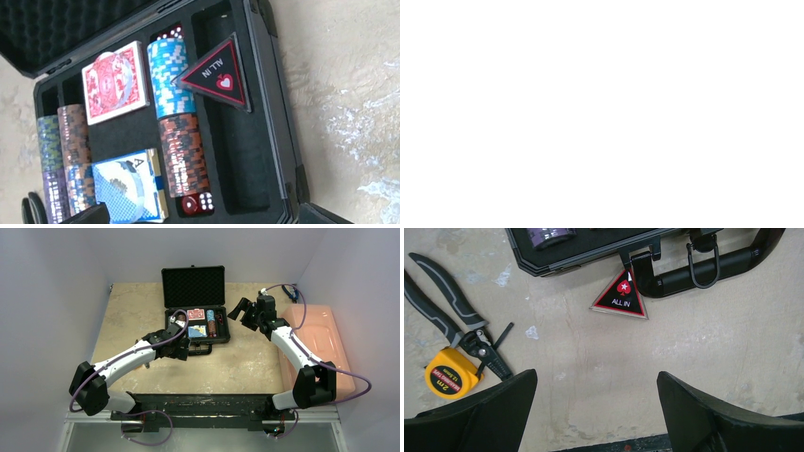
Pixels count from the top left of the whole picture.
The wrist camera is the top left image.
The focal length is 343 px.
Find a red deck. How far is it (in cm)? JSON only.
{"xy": [115, 82], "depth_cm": 33.9}
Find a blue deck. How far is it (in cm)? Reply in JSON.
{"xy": [129, 187], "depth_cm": 32.1}
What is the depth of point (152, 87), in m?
0.304
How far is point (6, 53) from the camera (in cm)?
43.1
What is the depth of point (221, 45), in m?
0.288
